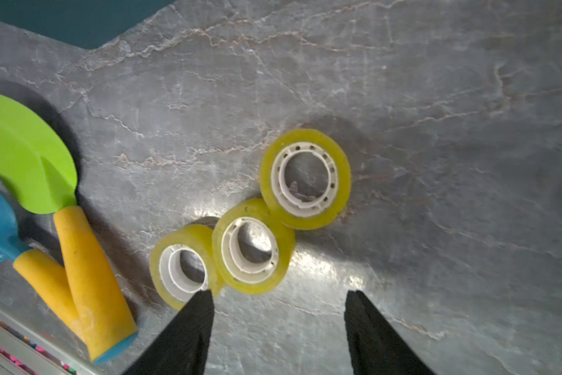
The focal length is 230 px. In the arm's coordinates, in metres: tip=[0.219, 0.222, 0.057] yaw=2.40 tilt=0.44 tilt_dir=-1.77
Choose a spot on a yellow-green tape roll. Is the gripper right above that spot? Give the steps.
Yellow-green tape roll: pixel (253, 278)
Where the gripper would land: (292, 265)
Gap right in the image: about -0.022 m
Gap up in the image: about -0.008 m
Image right, in the arm's axes = (cos(yaw), sin(yaw)) = (cos(2.40), sin(2.40)) = (-0.737, 0.675)
Image up, in the arm's axes = (-sin(yaw), cos(yaw)) = (-0.675, -0.737)
Move = gap right * image right + gap up * image up = -0.022 * (-0.737, 0.675) + (-0.008) * (-0.675, -0.737) = (0.022, -0.009) m
Goal = tip + move = (0.219, 0.222) + (0.022, -0.009) = (0.241, 0.213) m
Length of the move = sqrt(0.022^2 + (-0.009)^2) = 0.024 m
Lined up (within 0.02 m)? 0.024 >= 0.02, so no
